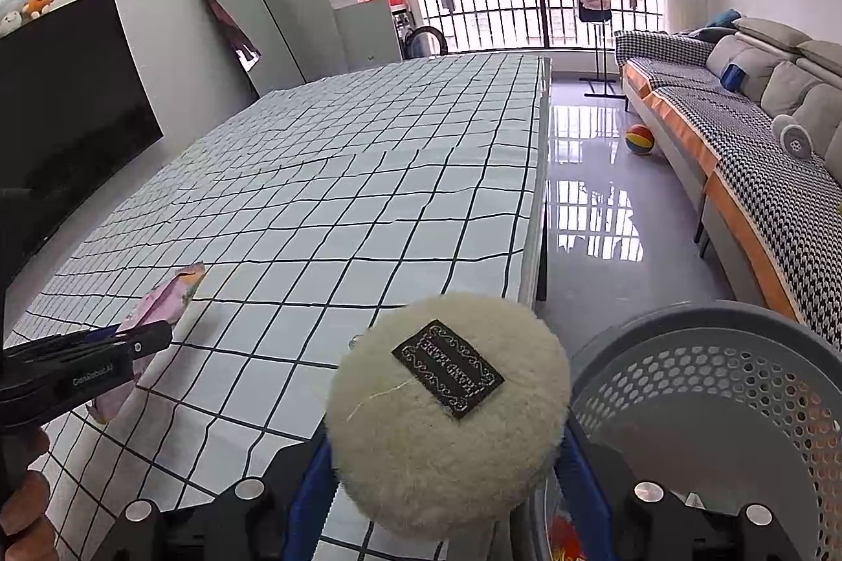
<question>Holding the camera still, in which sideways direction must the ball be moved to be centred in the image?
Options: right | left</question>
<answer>left</answer>
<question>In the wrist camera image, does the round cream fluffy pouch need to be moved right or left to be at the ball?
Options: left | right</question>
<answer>right</answer>
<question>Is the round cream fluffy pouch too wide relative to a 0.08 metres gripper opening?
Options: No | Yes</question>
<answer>No</answer>
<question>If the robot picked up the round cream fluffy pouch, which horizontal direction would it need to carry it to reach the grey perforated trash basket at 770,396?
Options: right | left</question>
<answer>right</answer>
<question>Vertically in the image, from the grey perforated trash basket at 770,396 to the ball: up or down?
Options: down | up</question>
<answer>up</answer>
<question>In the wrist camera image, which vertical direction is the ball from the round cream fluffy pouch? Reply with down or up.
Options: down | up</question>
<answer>up</answer>
